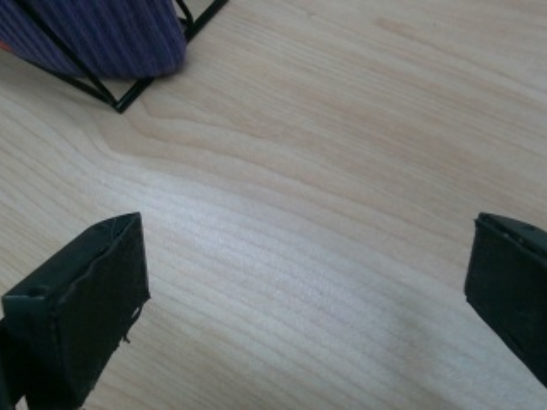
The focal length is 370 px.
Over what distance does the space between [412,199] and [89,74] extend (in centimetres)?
15.6

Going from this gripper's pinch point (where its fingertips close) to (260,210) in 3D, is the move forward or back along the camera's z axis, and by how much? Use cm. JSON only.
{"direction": "forward", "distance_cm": 4.4}

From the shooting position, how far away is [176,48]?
179 millimetres

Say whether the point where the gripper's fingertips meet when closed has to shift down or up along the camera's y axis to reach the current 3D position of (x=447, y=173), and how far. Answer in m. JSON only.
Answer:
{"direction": "up", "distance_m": 0.020}

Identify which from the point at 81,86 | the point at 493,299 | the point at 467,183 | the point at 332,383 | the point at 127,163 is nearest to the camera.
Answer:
the point at 493,299

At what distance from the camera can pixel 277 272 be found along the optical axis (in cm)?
14.5

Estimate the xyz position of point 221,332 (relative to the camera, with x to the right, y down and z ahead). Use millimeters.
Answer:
(-19, 47, 138)

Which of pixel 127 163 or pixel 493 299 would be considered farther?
pixel 127 163

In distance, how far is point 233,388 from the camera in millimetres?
130

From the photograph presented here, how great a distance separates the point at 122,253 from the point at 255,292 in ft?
0.24

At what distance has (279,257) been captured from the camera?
0.484 ft

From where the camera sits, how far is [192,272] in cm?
14.8

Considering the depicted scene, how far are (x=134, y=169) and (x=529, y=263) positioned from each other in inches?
6.07

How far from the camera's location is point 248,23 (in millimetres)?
205

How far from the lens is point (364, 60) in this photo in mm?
185

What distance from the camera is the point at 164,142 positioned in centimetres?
17.6

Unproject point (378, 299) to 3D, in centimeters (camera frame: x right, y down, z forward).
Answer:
(3.9, 3.5, 13.7)

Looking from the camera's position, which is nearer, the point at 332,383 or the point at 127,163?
the point at 332,383

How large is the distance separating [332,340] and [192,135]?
0.11 m

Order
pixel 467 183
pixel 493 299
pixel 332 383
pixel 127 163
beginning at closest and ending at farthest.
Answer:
1. pixel 493 299
2. pixel 332 383
3. pixel 467 183
4. pixel 127 163

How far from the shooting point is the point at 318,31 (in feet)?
0.64

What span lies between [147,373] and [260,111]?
121mm

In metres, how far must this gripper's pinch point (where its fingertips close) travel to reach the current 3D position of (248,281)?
0.04

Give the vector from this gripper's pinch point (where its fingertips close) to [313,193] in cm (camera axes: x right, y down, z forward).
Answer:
(0.8, -1.1, 4.5)

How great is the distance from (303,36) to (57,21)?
11.6 centimetres

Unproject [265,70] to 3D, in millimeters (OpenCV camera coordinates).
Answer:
(-4, -68, 189)

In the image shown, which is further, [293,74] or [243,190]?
[293,74]
